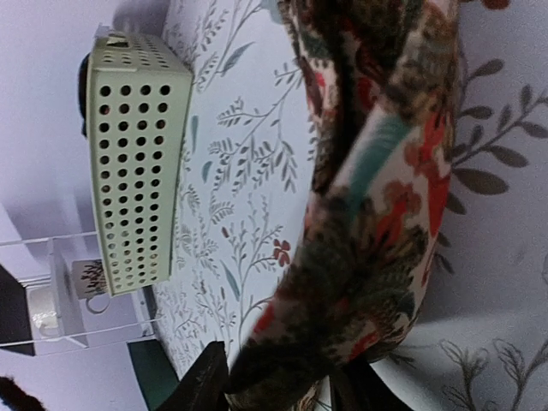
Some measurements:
In the wrist camera image, what side-to-side and up-down translation aligns the tool tip with the fabric at pixel x=347, y=300, in metres? No need to be exact. You point straight at the fabric at pixel x=347, y=300 after moving 0.02 m to the right and 0.04 m up.
